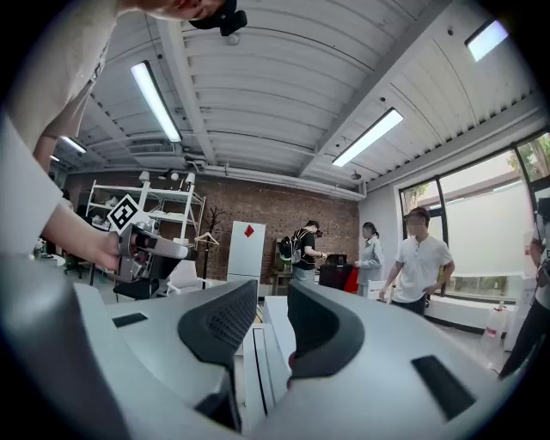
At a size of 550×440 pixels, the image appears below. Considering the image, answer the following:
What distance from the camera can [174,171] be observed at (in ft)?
8.081

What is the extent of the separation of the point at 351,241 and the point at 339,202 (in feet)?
3.639

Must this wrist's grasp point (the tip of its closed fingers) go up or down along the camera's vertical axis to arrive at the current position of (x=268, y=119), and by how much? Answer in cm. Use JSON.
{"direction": "up", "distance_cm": 152.5}

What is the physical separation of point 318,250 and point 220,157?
313.6 centimetres

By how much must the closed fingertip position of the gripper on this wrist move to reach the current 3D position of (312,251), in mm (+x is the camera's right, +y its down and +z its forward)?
(529, 419, 1695)

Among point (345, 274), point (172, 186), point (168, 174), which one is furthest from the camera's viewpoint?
point (172, 186)

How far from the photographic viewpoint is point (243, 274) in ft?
6.513

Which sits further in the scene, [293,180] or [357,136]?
[293,180]

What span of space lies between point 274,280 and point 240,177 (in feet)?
7.387

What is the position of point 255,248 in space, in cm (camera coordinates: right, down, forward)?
(-33.4, 49.5, 207.7)

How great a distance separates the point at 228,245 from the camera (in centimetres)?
262.0

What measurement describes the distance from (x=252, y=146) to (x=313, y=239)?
201.9 centimetres

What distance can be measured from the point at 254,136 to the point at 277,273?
248.4 cm

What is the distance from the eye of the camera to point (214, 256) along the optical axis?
2.529 metres

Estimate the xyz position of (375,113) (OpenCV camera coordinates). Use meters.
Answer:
(1.328, -1.418, 1.192)

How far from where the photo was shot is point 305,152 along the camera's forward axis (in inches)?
77.18

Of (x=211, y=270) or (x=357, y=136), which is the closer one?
(x=357, y=136)

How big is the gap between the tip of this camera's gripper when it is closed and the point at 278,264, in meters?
2.599

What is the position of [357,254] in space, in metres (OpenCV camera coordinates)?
(2.287, 1.014, 3.216)

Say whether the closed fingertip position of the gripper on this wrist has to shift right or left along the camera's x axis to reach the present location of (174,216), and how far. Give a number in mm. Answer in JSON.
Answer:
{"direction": "left", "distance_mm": 1730}

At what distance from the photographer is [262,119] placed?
1.644 meters

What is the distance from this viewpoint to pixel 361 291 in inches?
61.69

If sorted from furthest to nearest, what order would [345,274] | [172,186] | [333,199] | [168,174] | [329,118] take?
[333,199] → [172,186] → [168,174] → [345,274] → [329,118]

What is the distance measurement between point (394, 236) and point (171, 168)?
497.0cm

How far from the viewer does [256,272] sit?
201.5cm

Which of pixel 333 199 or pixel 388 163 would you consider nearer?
pixel 388 163

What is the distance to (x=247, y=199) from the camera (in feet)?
9.376
